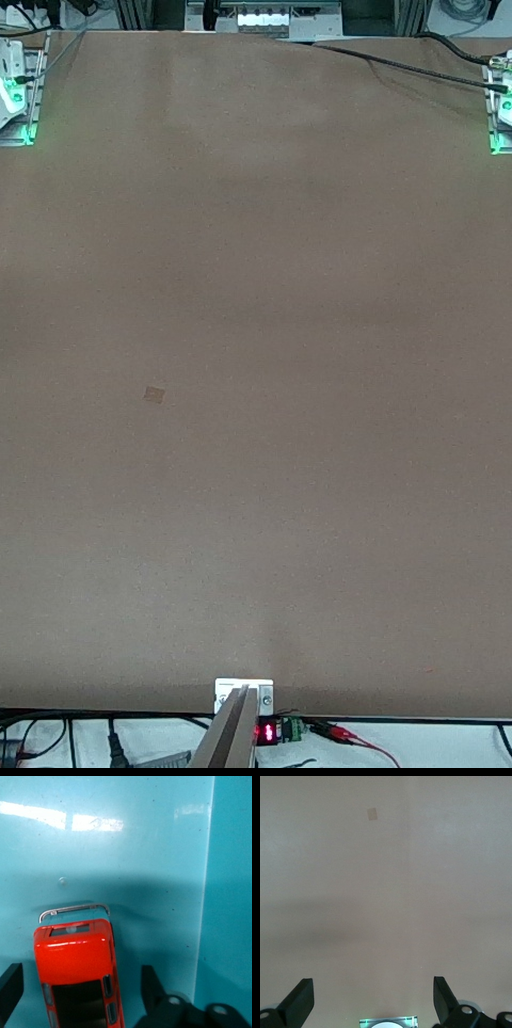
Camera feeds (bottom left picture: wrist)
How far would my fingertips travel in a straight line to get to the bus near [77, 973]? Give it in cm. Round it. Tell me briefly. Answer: Right now, the bus near [77, 973] is 3 centimeters from the gripper tips.
